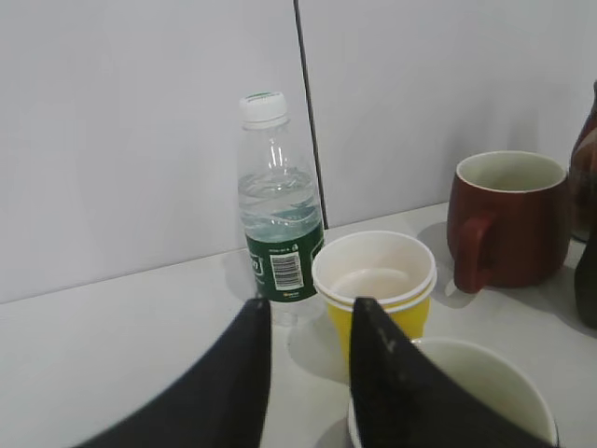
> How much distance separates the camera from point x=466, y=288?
33.2 cm
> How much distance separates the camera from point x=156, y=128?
39.9 cm
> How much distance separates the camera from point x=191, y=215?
44.1 cm
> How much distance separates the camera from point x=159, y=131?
40.0 cm
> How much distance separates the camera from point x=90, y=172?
40.2 cm
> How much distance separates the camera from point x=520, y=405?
18.6 cm
